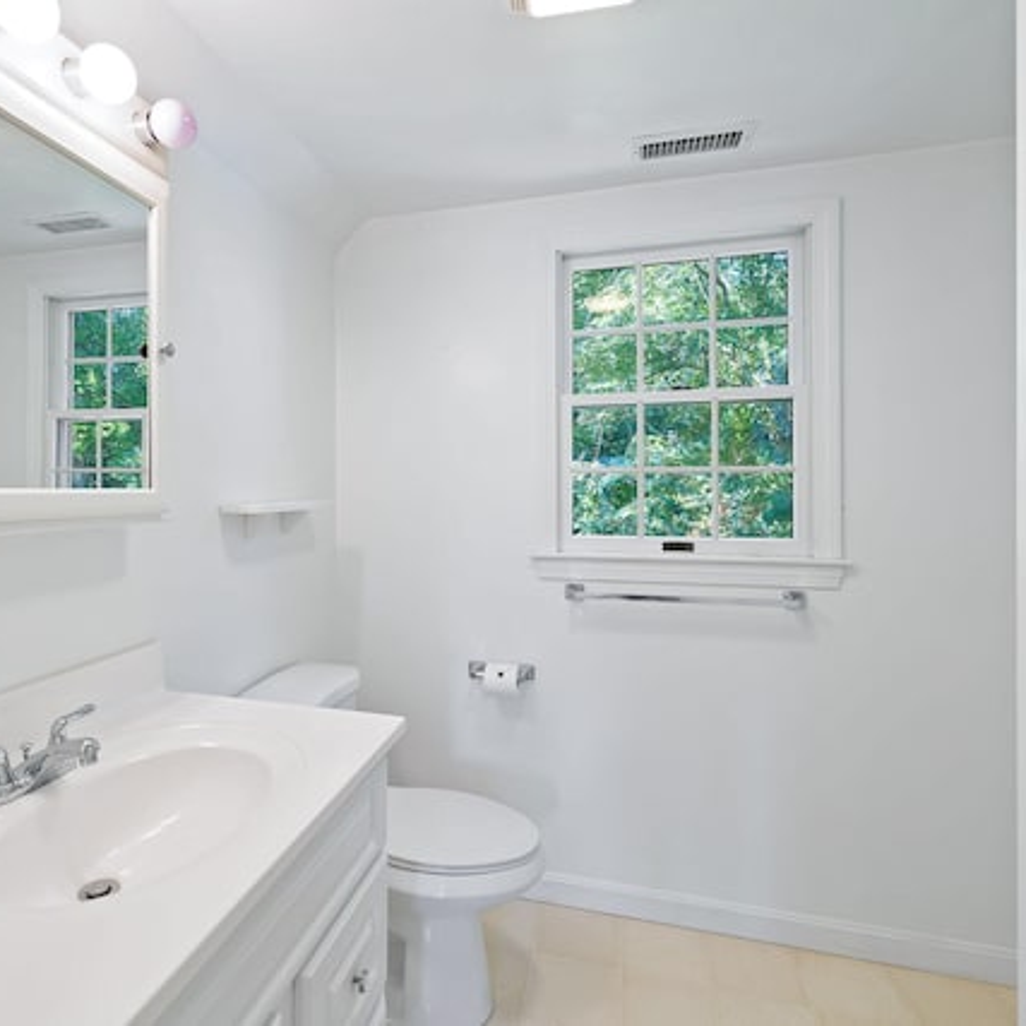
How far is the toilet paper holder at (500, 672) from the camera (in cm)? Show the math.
Opposite edges: (467, 671), (535, 675)
Physical span ≈ 22.4 cm
Span in the image = √((535 - 467)² + (675 - 671)²) = 68 px
Focal length ≈ 660 px
Depth = focal length · physical span / span in the image = 660 · 22.4 / 68 = 217.4 cm
